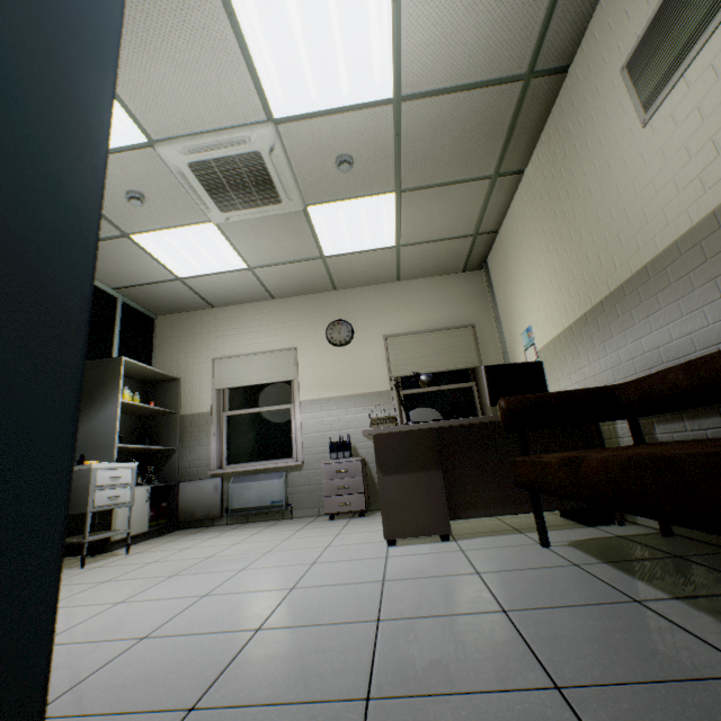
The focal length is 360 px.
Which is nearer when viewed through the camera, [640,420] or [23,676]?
[23,676]

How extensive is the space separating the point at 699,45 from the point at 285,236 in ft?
11.8

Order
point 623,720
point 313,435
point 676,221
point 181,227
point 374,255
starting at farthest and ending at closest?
point 313,435, point 374,255, point 181,227, point 676,221, point 623,720

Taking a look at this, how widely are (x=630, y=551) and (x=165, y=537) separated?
4.66 meters

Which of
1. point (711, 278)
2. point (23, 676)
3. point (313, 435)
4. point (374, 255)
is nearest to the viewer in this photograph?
point (23, 676)

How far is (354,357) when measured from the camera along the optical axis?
543 centimetres

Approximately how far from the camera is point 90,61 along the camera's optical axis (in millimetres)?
496

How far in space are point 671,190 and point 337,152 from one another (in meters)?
2.46

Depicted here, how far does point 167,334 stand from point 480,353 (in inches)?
195

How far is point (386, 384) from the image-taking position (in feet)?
17.3

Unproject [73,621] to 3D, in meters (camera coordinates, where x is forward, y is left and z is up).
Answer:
(1.82, 1.45, -1.32)

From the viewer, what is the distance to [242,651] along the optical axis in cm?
132

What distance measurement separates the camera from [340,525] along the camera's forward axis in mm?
3896

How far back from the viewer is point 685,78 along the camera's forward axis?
1.78 m

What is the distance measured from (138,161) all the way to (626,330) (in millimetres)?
4064

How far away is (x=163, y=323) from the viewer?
5922 mm

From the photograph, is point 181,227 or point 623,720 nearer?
point 623,720

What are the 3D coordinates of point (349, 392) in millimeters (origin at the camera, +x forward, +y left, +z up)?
(5293, 157, -471)

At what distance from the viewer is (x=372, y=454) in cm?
503

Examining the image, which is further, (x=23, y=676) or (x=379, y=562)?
(x=379, y=562)

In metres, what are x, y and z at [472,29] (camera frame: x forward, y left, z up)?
(2.39, -0.74, 2.19)

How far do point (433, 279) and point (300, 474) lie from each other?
3.53 m

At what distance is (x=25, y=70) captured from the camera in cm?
39
